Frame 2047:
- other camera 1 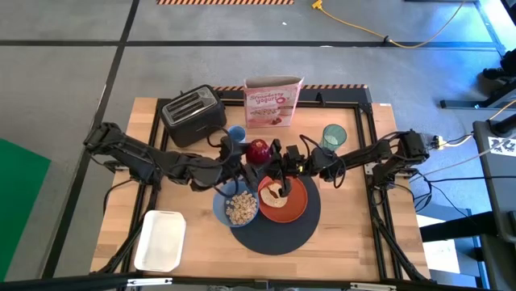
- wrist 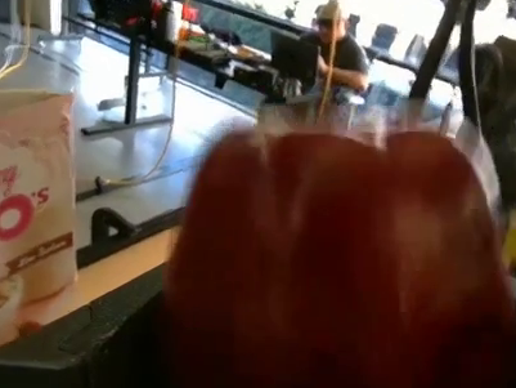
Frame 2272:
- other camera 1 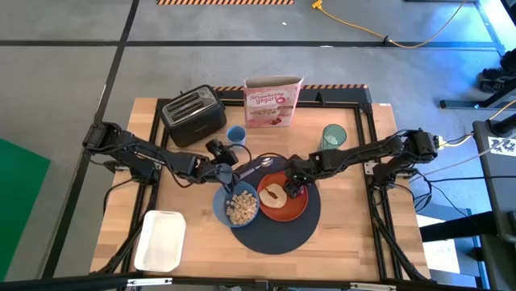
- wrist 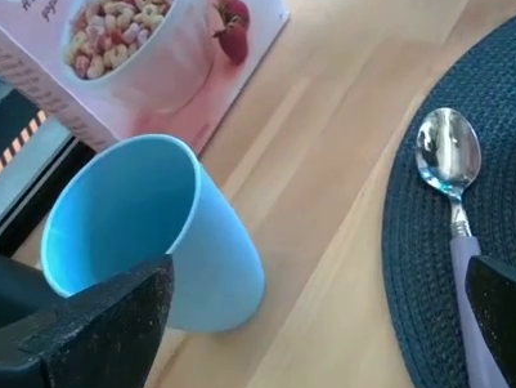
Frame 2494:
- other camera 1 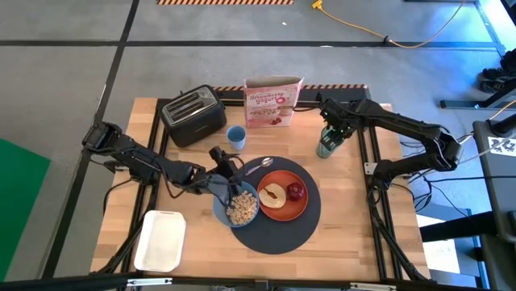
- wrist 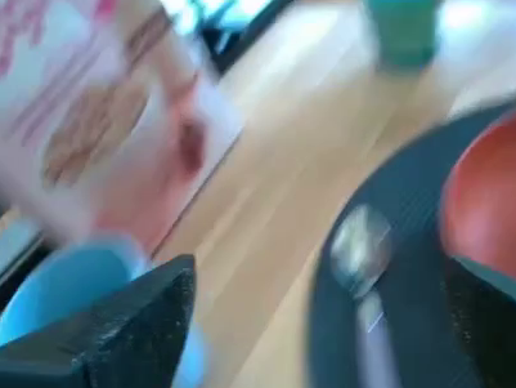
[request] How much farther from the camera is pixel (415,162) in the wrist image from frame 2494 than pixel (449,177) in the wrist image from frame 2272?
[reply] 97mm
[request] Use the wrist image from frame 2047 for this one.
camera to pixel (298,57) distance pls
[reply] ~2342mm
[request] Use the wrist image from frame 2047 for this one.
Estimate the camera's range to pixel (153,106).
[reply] ~3662mm
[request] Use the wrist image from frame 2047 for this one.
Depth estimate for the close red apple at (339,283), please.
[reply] ~70mm
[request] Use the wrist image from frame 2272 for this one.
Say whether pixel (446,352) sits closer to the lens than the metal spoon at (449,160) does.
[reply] yes
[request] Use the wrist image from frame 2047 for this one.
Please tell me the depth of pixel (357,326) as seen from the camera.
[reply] ~70mm
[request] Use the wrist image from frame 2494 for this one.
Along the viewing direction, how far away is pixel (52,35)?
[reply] ~280mm
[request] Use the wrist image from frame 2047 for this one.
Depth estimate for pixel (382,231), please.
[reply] ~70mm
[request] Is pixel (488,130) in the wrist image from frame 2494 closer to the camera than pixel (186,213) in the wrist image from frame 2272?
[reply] no
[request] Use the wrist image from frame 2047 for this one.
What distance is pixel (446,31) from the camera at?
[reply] ~877mm
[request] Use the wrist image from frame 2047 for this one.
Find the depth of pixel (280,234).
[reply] ~73mm
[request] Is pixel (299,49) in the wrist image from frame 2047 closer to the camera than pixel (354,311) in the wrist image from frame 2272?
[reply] no
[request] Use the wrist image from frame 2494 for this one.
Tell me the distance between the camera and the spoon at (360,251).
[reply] ~268mm
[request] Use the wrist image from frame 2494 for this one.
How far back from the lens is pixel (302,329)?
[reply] ~264mm
